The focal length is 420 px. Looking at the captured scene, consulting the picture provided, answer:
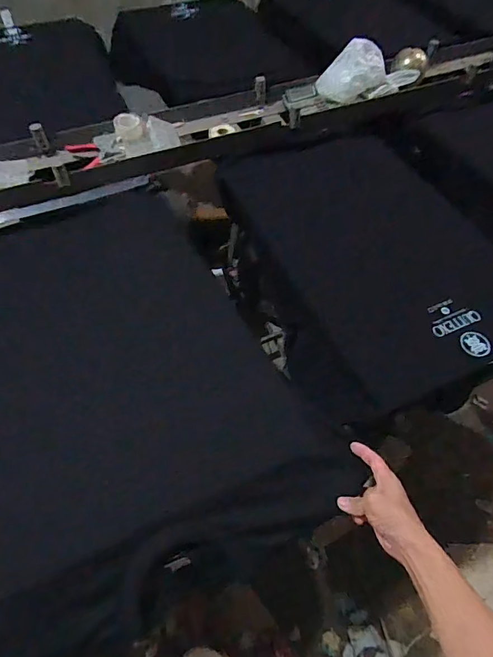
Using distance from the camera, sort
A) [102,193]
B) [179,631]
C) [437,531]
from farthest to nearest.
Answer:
[437,531]
[179,631]
[102,193]

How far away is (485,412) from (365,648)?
2.921 feet

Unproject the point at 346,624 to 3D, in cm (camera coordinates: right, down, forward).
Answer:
(29.4, 87.2, 123.1)

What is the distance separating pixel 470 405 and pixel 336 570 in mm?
758

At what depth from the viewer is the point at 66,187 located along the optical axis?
0.891 meters

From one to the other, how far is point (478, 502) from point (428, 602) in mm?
1194

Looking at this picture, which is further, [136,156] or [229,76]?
[229,76]

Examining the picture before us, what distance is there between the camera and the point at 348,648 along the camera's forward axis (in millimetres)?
1196

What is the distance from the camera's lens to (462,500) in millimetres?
1462

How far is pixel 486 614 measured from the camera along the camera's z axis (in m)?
0.416

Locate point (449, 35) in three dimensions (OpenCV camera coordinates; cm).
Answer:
(81.5, -117.6, 167.4)

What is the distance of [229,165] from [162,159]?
0.163m

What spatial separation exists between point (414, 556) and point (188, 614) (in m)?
0.995

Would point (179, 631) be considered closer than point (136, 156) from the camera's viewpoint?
No

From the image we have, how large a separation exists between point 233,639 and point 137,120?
4.592ft

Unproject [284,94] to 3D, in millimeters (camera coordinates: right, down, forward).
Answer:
(102, -634, 1128)

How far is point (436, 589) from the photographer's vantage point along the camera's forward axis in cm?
44.8

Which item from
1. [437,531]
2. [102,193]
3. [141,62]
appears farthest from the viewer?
[437,531]

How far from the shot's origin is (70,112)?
1.253m

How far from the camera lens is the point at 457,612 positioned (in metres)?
0.428

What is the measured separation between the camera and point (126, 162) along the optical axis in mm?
925

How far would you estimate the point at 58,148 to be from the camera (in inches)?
38.26

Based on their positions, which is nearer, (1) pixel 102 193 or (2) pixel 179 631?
(1) pixel 102 193
